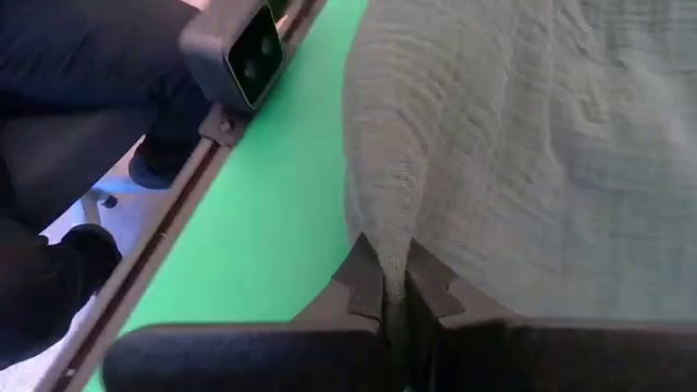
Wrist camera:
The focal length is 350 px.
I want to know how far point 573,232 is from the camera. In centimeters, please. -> roughly 17.8 cm
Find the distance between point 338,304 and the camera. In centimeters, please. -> roughly 6.4 cm
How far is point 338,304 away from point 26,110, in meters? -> roughly 0.749 m
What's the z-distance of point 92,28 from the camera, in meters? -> roughly 0.511 m
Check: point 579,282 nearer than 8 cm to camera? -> no
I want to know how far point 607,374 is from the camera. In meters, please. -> roughly 0.035 m
